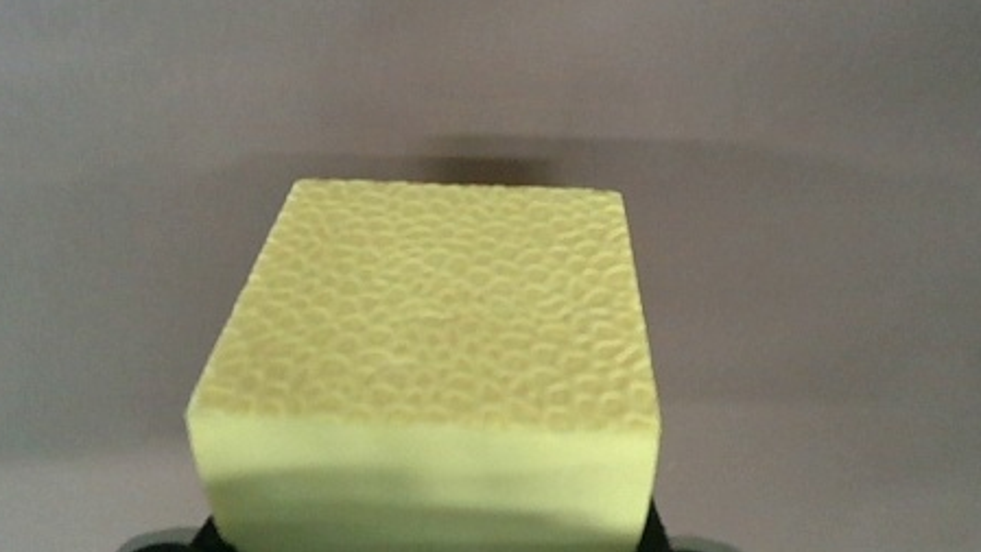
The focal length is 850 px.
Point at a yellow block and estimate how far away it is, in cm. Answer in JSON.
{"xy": [422, 413], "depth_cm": 10.7}
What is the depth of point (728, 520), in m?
0.23
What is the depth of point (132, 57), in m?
0.17
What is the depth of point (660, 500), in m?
0.23
